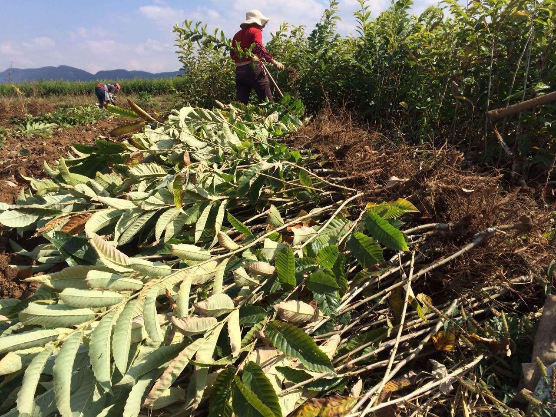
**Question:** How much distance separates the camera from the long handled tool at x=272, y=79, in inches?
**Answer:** roughly 161.8 in

